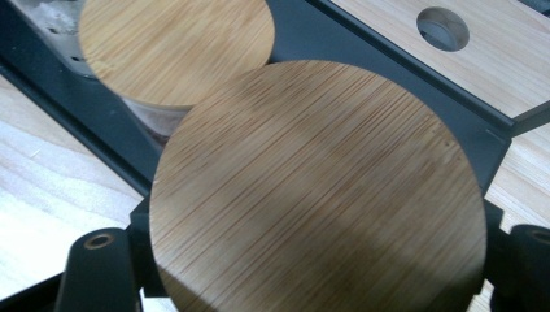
> What distance separates the surface at column 152, row 128 from the bamboo-lidded jar near column 318, row 189? Roughly is fine. Use a full sentence.
A string stretched from the surface at column 152, row 128 to the bamboo-lidded jar near column 318, row 189 would measure 9 cm.
> What's the camera depth reading for the surface at column 152, row 128? Roughly is fine. Use a full sentence.
The photo places the surface at column 152, row 128 at a depth of 12 cm.
> Based on this photo, what's the distance between the surface at column 17, row 68 and the surface at column 261, row 144? Roughly is fine. Use a full sentence.
The surface at column 17, row 68 and the surface at column 261, row 144 sit about 21 cm from each other.
> The bamboo-lidded jar near column 318, row 189 — depth? Roughly is fine. Use a full sentence.
In camera coordinates, the bamboo-lidded jar near column 318, row 189 has a depth of 5 cm.
